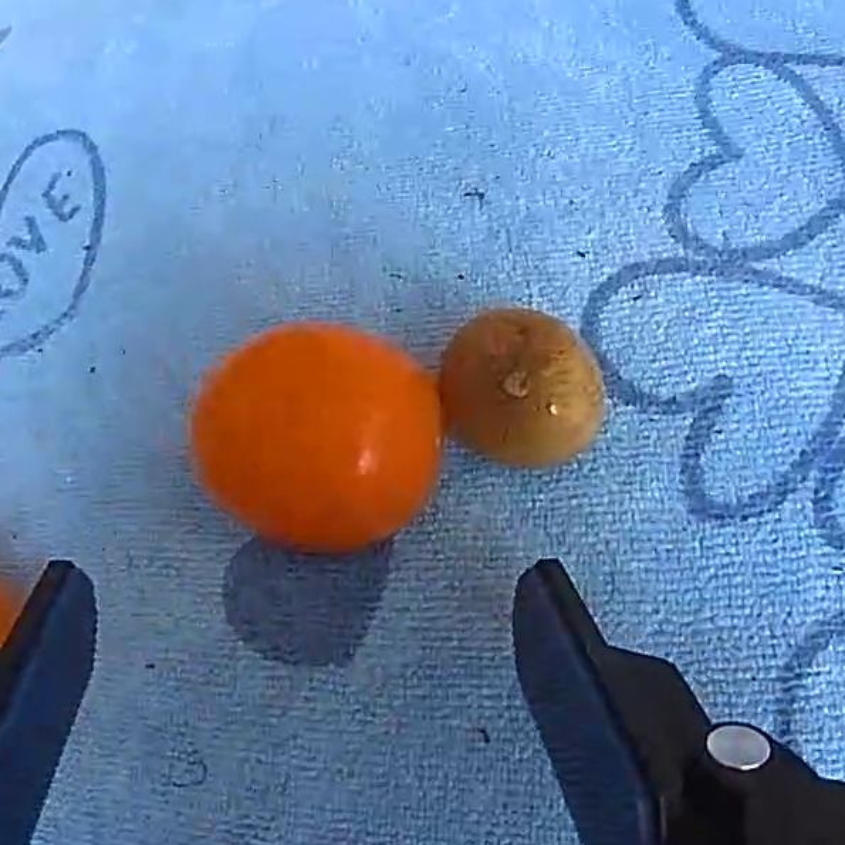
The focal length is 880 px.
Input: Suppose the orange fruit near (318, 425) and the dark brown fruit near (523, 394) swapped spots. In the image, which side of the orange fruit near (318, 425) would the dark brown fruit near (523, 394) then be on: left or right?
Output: left
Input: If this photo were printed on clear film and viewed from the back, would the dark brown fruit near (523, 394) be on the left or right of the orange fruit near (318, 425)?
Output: left
